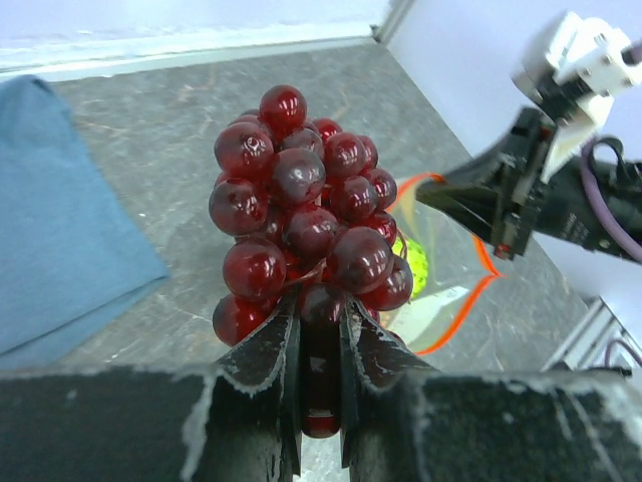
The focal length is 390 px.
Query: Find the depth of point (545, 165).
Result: 0.227 m
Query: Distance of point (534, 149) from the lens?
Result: 0.236 m
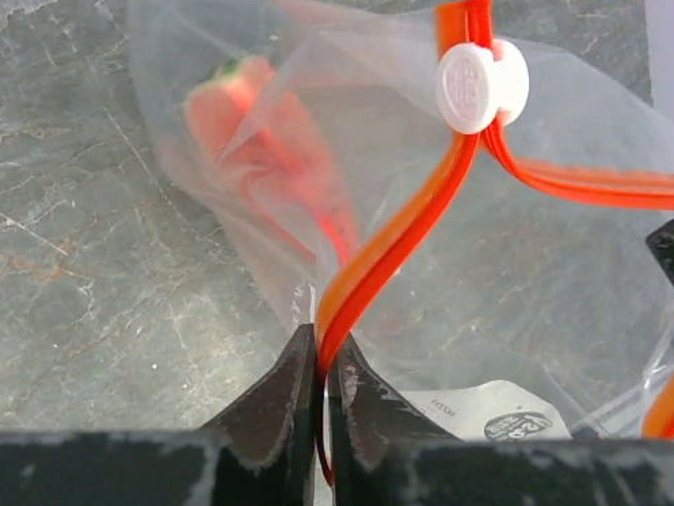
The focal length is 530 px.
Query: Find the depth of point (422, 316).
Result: 0.458 m
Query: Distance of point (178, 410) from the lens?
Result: 0.362 m
